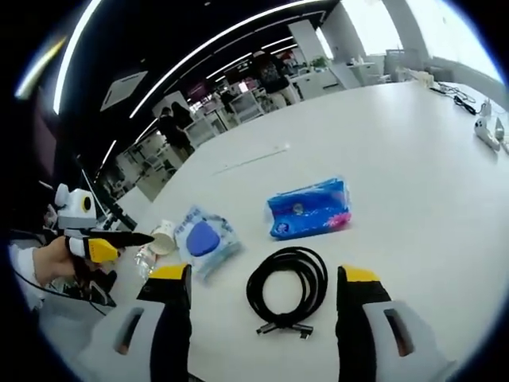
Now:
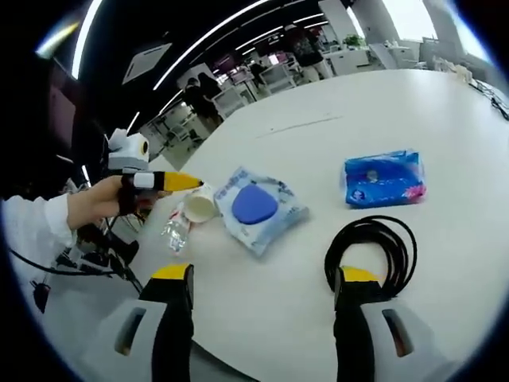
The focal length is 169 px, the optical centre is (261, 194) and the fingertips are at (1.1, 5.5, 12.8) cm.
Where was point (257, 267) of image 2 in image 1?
[202, 291]
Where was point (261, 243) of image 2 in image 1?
[203, 273]
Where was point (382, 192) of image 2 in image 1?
[304, 224]
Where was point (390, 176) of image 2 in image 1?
[316, 206]
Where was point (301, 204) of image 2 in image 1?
[235, 239]
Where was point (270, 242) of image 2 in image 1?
[209, 272]
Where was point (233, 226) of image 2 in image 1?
[185, 258]
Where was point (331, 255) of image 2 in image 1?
[252, 283]
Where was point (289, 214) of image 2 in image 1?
[226, 248]
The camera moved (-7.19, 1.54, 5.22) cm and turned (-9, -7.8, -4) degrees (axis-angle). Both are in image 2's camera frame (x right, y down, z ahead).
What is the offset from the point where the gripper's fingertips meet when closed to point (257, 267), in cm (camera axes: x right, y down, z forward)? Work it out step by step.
Match in image 1: (202, 291)
Lens distortion: too large to triangulate
Depth ≈ 23.1 cm
Right of the camera ≈ -0.7 cm
Down from the camera ≈ 10.7 cm
From the fingertips = (right, down, depth) - fingertips = (-0.7, 10.7, 23.1) - (1.1, 5.5, 12.8) = (-1.8, 5.2, 10.3) cm
Would the fingertips close on that exact spot? no
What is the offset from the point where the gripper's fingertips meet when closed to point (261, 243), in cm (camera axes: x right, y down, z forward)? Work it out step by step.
Match in image 1: (203, 273)
Lens distortion: too large to triangulate
Depth ≈ 22.7 cm
Right of the camera ≈ -0.1 cm
Down from the camera ≈ 6.9 cm
From the fingertips = (right, down, depth) - fingertips = (-0.1, 6.9, 22.7) - (1.1, 5.5, 12.8) = (-1.2, 1.4, 9.9) cm
Would the fingertips close on that exact spot? no
